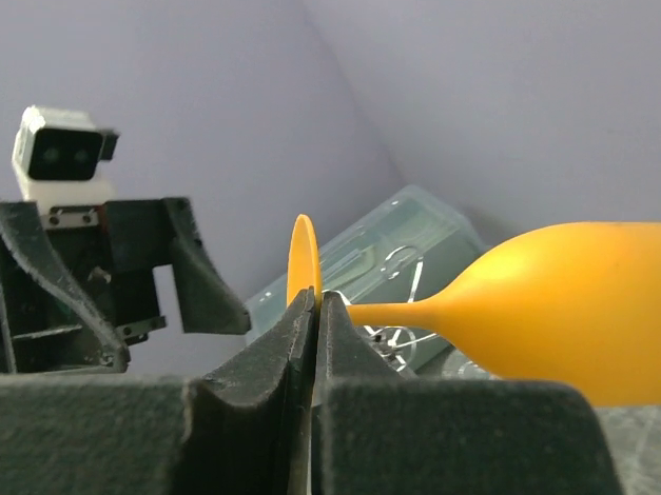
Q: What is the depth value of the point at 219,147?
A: About 81.9 centimeters
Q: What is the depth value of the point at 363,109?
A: About 94.9 centimeters
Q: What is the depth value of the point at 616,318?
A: About 15.9 centimeters
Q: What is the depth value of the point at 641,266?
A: About 16.6 centimeters
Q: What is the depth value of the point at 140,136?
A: About 74.8 centimeters
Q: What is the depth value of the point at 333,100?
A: About 91.0 centimeters
